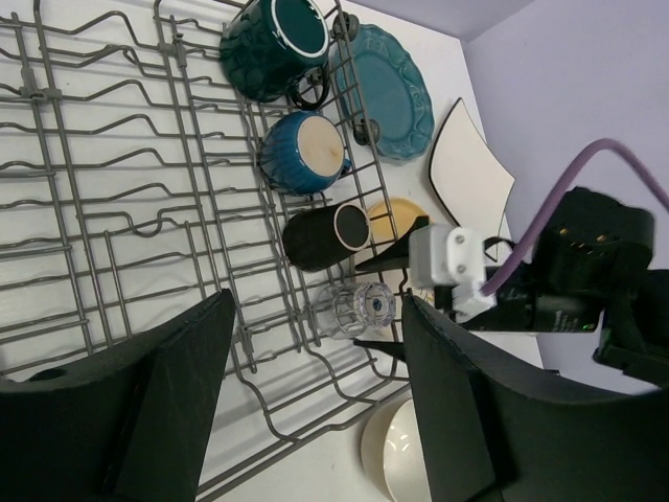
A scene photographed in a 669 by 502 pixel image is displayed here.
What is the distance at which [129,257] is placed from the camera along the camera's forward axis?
347mm

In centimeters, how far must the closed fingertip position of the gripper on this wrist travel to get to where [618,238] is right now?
22.6

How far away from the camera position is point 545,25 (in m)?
0.743

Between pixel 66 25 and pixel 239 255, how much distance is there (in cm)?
24.6

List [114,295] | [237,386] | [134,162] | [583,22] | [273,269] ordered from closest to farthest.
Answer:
[114,295] → [134,162] → [237,386] → [273,269] → [583,22]

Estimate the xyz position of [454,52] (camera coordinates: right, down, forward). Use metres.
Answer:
(0.235, -0.389, 0.787)

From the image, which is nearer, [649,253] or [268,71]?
[649,253]

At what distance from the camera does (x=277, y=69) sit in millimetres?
404

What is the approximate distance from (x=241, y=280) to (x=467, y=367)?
0.351 meters

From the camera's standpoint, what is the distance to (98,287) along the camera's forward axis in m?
0.327

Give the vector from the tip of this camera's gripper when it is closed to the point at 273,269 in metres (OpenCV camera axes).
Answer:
(-0.057, -0.001, 0.286)

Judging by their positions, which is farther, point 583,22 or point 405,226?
point 583,22

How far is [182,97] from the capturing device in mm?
401

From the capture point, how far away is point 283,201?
458 millimetres

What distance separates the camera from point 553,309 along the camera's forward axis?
1.037 feet

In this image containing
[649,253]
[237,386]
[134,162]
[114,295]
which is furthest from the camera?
[237,386]

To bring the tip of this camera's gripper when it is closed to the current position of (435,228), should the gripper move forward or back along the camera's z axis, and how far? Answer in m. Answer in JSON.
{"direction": "forward", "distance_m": 0.119}

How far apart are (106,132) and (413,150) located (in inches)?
16.23

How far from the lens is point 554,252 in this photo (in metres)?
0.282

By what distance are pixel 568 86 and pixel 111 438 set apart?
0.879 meters

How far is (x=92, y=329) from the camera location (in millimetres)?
319

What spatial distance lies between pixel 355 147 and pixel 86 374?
516 mm

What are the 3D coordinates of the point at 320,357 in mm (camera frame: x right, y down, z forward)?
(-13, 108, 428)

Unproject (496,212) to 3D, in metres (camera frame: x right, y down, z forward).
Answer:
(0.301, -0.076, 0.755)

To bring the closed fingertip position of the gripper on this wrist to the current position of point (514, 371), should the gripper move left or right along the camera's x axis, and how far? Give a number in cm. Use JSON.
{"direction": "right", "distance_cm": 4.2}

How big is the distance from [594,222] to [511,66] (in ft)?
2.138
